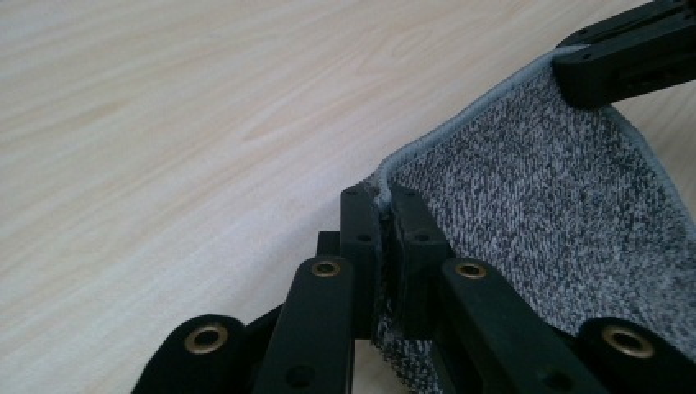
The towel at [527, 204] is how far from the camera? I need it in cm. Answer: 14.9 cm
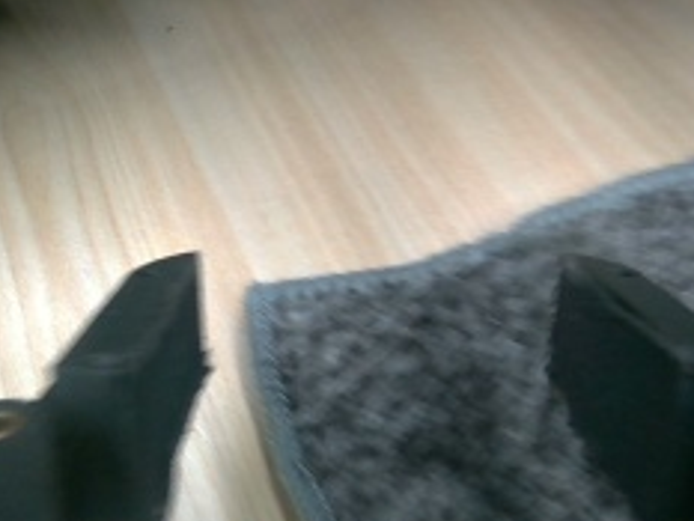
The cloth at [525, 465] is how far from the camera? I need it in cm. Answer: 12.3 cm
